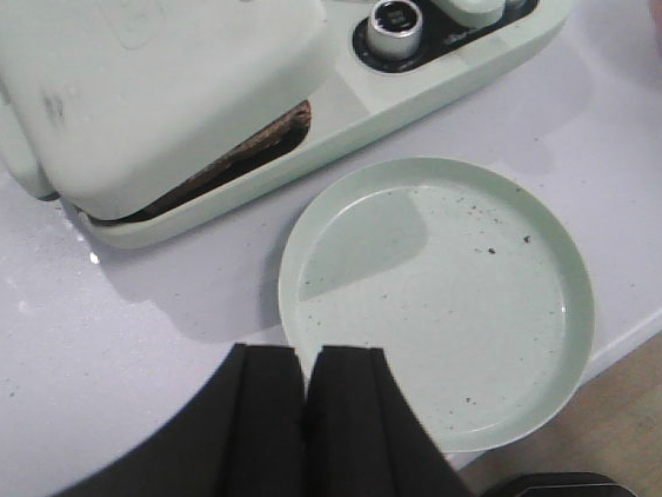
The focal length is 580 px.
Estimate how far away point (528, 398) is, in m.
0.331
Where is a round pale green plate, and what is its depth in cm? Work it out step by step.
Location: (427, 259)
Edge pixels: (301, 217), (581, 374)
Size in the image = √((581 − 301)² + (374 − 217)²) = 321 px
Physical size ≈ 18.5 cm
Distance from the camera = focal length × physical size ÷ size in the image = 580 × 18.5 ÷ 321 = 33.4 cm
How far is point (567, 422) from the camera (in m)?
1.028
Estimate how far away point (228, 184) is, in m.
0.331
